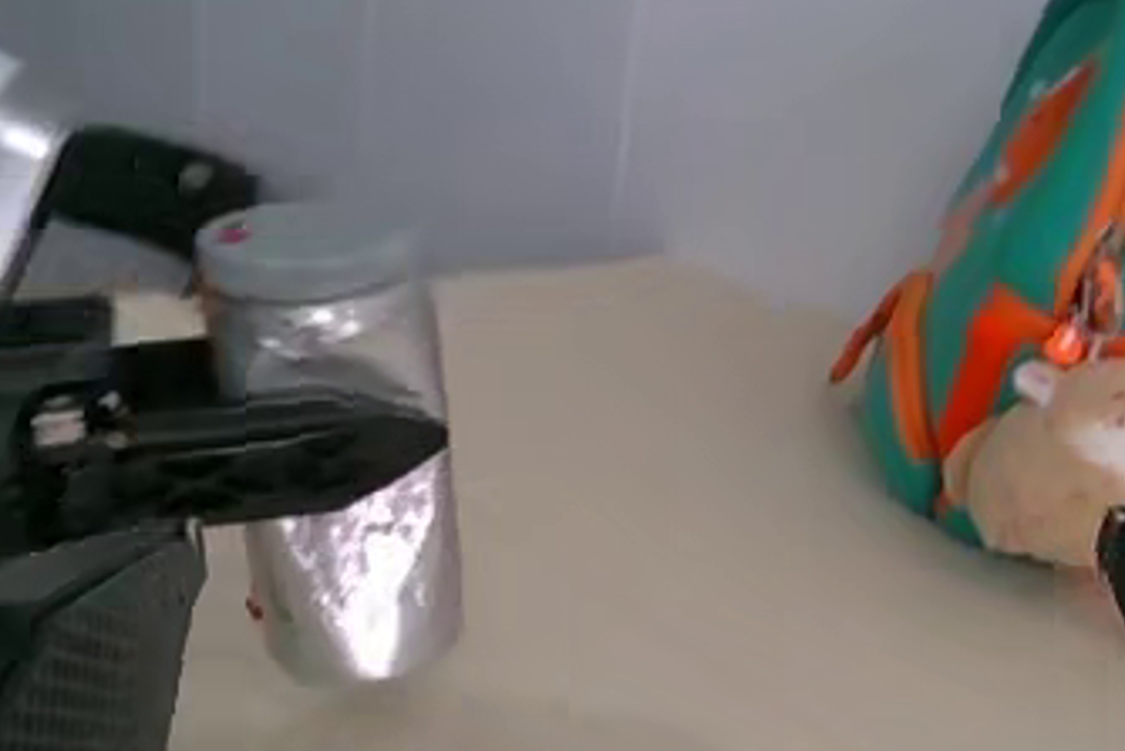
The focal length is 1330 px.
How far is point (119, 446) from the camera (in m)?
0.274
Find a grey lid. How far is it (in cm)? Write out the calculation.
Pixel: (294, 247)
Opposite edges: (197, 252), (412, 252)
Apparent size = 412 − 197 = 215 px
Real size ≈ 4.6 cm
Depth = focal length × real size ÷ apparent size = 1330 × 4.6 ÷ 215 = 28.5 cm
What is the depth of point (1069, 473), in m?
0.473
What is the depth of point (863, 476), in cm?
61.8
